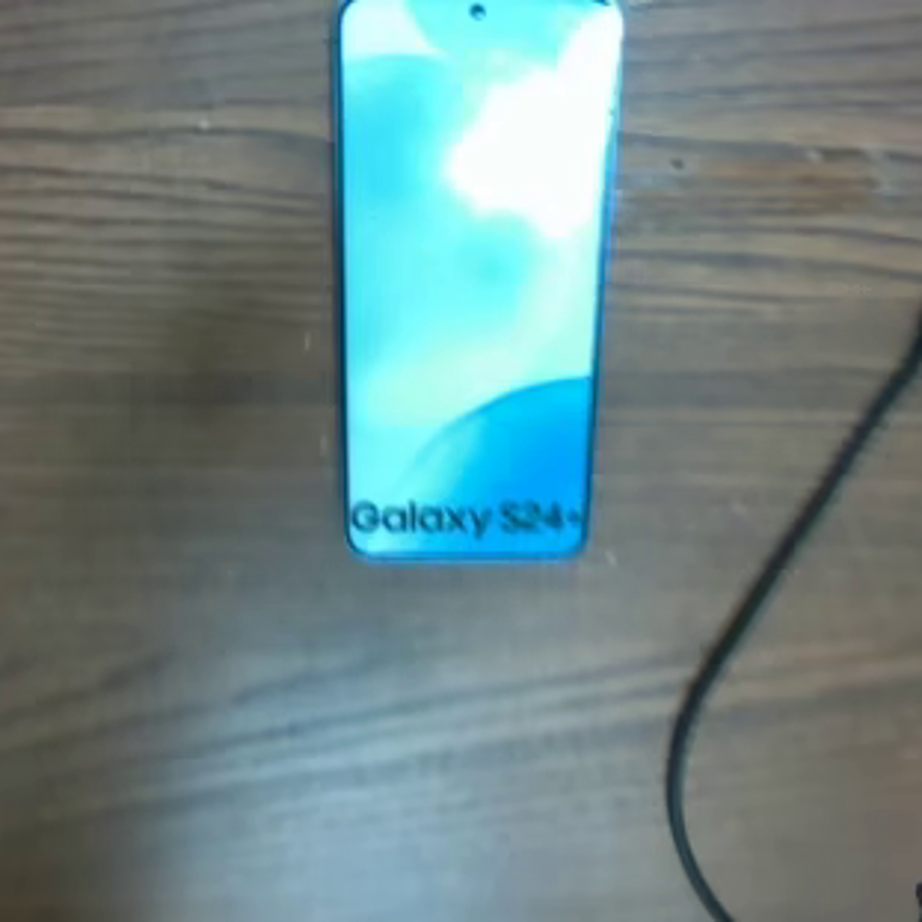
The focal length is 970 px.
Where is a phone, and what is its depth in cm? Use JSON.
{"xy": [478, 78], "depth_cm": 25.6}
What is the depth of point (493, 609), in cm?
31.6
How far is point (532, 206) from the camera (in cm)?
26.7
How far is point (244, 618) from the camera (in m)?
0.314
